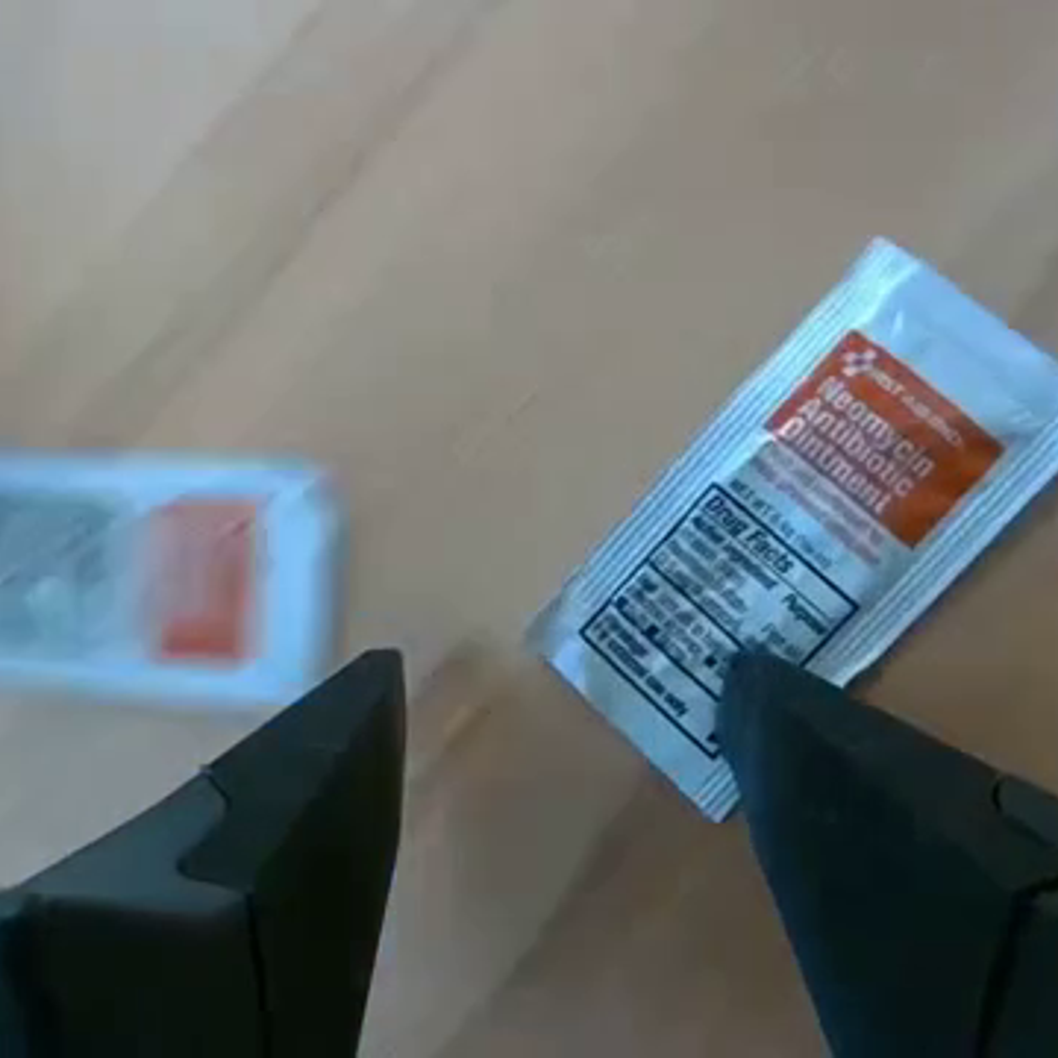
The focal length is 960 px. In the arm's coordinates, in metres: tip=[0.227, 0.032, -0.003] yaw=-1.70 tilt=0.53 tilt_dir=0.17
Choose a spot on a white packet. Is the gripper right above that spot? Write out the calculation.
White packet: pixel (880, 451)
Where the gripper would land: (586, 704)
Error right in the picture ≈ 0.034 m
Error up in the picture ≈ 0.028 m
Picture right, in the arm's axes = (cos(yaw), sin(yaw)) = (cos(-1.70), sin(-1.70)) = (-0.129, -0.992)
Picture up, in the arm's axes = (-sin(yaw), cos(yaw)) = (0.992, -0.129)
Move = error right × picture right + error up × picture up = 0.034 × (-0.129, -0.992) + 0.028 × (0.992, -0.129) = (0.023, -0.037) m
Goal = tip + move = (0.227, 0.032) + (0.023, -0.037) = (0.250, -0.005) m
Length of the move = √(0.023² + (-0.037)²) = 0.044 m
Lined up (within 0.02 m)? 0.044 ≥ 0.02, so no
